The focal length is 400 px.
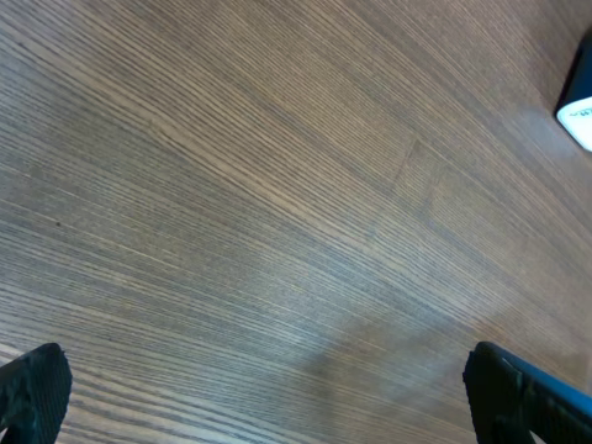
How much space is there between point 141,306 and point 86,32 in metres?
0.139

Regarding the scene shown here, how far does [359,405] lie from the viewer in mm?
293

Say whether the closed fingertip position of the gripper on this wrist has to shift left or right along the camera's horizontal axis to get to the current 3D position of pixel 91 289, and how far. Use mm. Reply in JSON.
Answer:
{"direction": "left", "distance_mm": 96}

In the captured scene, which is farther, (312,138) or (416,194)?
(416,194)

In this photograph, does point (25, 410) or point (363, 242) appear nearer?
point (25, 410)

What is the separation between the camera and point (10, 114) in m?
0.171

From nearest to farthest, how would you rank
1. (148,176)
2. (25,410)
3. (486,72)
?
(25,410) → (148,176) → (486,72)

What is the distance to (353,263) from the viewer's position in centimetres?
27.9

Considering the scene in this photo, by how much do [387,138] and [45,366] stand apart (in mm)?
251

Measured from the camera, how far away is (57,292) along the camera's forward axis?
0.613 feet

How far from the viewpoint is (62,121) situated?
0.598 ft

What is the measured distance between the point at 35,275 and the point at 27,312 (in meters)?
0.018

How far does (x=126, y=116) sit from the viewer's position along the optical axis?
197mm

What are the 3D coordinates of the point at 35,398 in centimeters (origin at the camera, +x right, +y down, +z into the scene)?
(-5.4, 3.7, 7.9)

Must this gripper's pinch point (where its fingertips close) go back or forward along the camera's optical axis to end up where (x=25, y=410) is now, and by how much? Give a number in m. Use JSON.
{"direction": "back", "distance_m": 0.019}

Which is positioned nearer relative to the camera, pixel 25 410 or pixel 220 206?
pixel 25 410

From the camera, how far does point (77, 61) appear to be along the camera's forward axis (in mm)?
183

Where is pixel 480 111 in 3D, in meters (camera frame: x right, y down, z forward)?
(0.148, -0.089, 0.331)

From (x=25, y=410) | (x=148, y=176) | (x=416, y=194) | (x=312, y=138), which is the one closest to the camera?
(x=25, y=410)

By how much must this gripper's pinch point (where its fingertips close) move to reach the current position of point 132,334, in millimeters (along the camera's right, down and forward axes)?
(-80, 26, 112)

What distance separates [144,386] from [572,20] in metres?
0.469

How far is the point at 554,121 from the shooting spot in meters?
0.384

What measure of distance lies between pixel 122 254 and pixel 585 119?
15.85 inches

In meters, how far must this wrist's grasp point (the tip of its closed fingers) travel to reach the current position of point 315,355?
0.184

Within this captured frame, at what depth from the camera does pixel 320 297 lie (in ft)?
0.876

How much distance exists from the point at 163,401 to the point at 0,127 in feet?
0.532

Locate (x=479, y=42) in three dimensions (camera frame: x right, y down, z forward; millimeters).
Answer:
(144, -142, 324)
